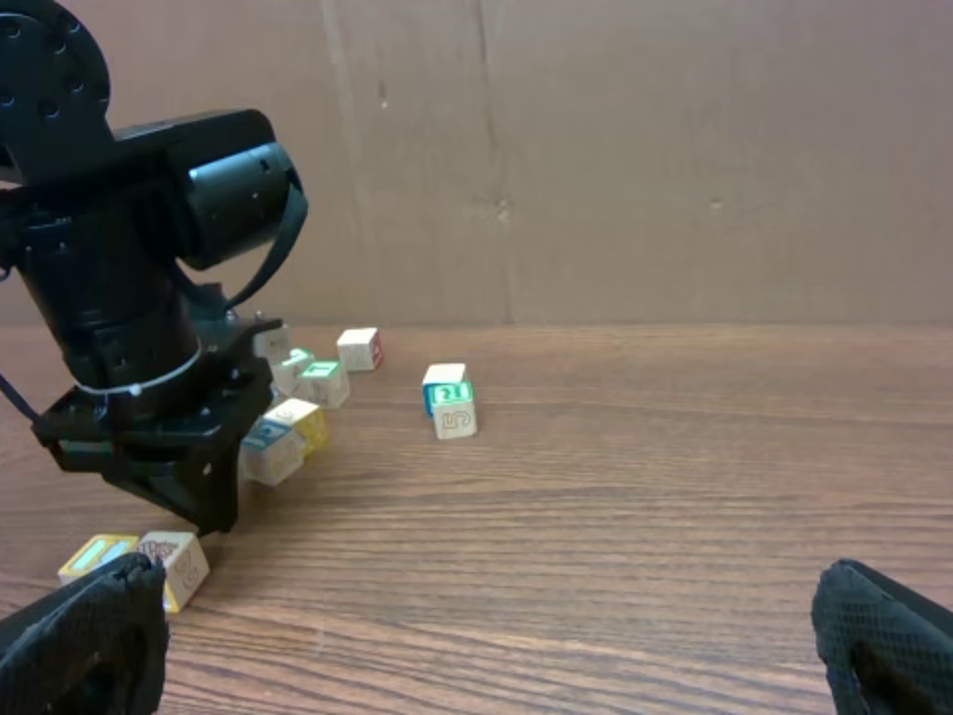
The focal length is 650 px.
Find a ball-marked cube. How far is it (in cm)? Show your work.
Pixel: (171, 547)
Endpoints: (161, 533), (190, 594)
Apparent size = sqrt((190 - 161)**2 + (594 - 533)**2) = 68 px
Actual size ~ 3.7 cm
Distance from the camera = focal length * actual size / apparent size = 650 * 3.7 / 68 = 35.4 cm
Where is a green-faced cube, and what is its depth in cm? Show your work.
Pixel: (455, 416)
Endpoints: (450, 384), (457, 437)
Apparent size = sqrt((457 - 450)**2 + (437 - 384)**2) = 53 px
Actual size ~ 4.0 cm
Distance from the camera = focal length * actual size / apparent size = 650 * 4.0 / 53 = 49.1 cm
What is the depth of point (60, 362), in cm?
68.2
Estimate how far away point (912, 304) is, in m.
0.565
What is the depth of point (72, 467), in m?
0.321
